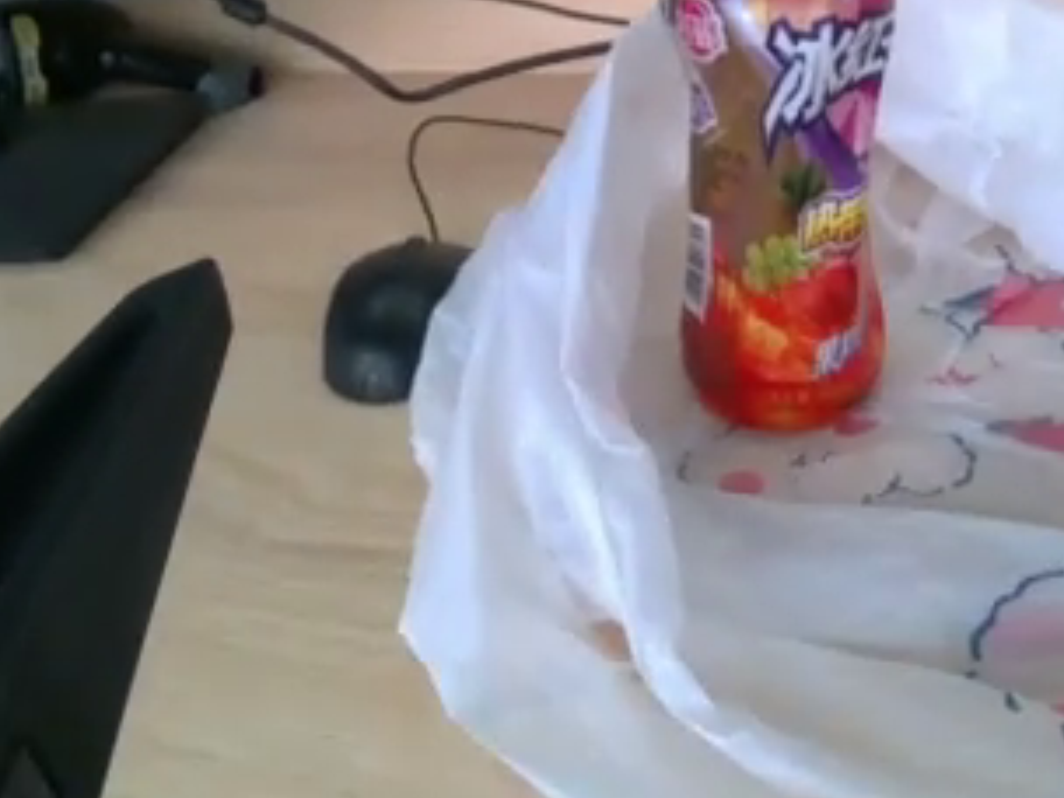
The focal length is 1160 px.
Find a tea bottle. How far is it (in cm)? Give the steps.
Location: (785, 127)
Endpoints: (687, 71), (883, 71)
Span in pixels = 883 - 687 = 196 px
Physical span ~ 5.3 cm
Depth = focal length * physical span / span in pixels = 1160 * 5.3 / 196 = 31.4 cm
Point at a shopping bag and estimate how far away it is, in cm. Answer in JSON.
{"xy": [1062, 582], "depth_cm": 28.8}
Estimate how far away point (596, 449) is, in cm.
28.4
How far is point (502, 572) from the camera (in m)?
0.272
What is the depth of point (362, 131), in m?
0.626
